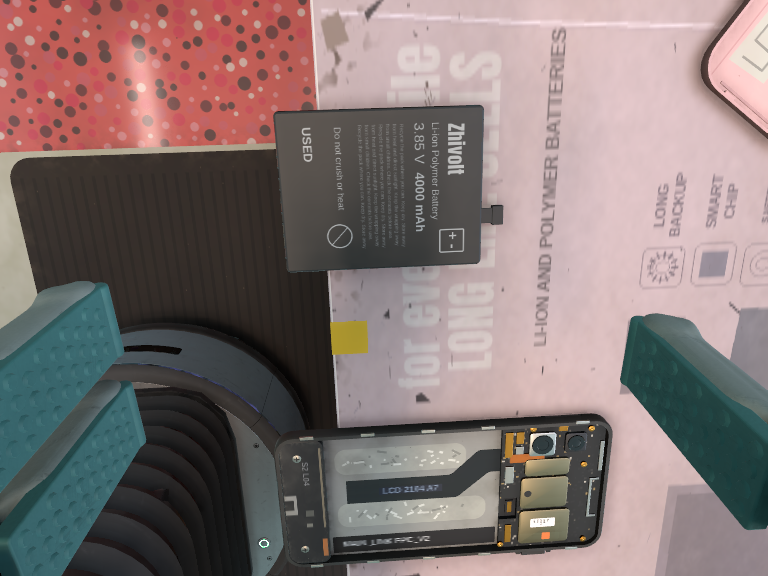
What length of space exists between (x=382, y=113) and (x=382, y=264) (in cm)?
5.8

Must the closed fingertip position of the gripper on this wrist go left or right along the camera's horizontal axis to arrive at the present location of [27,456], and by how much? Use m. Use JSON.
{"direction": "left", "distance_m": 0.061}

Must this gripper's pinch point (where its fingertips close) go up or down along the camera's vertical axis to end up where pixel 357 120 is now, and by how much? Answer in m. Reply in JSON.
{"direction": "up", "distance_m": 0.079}

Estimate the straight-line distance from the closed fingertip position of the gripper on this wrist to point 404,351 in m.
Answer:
0.104

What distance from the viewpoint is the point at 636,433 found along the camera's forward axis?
0.834ft

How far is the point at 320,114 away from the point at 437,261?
0.073 meters

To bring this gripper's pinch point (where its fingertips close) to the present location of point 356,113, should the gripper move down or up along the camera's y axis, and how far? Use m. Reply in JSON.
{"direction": "up", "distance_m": 0.081}

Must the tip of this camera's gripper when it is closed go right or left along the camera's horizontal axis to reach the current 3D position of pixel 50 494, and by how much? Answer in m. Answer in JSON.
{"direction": "left", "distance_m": 0.060}

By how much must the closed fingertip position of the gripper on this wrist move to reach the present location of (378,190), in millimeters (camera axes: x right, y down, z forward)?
(-1, -54, 77)

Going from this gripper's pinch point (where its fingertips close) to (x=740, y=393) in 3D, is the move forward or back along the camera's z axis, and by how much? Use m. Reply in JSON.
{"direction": "back", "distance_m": 0.034}

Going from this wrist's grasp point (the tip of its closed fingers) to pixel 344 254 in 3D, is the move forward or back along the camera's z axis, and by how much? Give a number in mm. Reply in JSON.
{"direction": "forward", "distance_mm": 84}

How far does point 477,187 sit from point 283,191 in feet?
0.247

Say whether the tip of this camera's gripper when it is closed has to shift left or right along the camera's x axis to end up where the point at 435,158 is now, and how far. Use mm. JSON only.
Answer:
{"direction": "right", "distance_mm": 21}

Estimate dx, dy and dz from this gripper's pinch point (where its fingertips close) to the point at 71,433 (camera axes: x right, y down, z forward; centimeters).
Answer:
(-6.4, 1.4, -2.0)

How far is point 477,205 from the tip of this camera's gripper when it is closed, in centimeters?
10.2

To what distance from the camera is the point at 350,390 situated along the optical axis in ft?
0.783

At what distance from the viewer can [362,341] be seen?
232mm

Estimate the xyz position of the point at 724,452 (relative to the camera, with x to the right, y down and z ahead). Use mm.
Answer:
(61, 30, 97)

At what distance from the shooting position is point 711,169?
0.715 ft

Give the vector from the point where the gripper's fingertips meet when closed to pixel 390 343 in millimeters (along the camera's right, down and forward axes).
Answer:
(4, 7, 101)
